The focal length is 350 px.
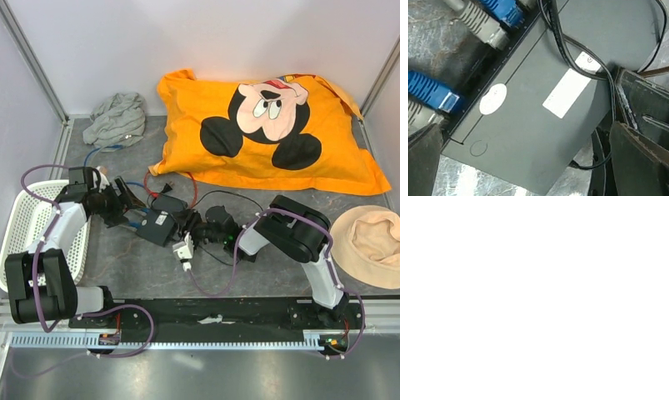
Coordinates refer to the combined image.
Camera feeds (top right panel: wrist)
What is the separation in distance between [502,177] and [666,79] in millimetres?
232

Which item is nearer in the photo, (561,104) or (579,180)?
(561,104)

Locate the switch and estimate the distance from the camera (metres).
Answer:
[550, 60], 0.204 metres

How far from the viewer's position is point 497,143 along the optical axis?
0.213 m

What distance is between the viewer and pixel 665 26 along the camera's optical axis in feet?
0.818

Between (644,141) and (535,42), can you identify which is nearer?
(644,141)

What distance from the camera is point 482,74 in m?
0.206

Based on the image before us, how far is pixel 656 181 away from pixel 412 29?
140mm

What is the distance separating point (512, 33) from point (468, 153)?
7.4cm

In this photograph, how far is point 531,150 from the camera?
0.233m

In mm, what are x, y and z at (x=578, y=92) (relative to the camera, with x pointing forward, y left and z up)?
(231, -26, 4)

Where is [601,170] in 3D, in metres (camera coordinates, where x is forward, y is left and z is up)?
(0.297, -0.053, -0.061)

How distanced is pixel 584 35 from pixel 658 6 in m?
0.066

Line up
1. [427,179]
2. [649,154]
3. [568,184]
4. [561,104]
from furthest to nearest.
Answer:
[568,184], [561,104], [427,179], [649,154]

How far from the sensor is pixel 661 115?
0.258m

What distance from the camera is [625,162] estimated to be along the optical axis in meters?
0.129

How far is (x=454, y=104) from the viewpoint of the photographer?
7.67 inches

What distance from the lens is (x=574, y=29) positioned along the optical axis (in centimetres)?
20.4
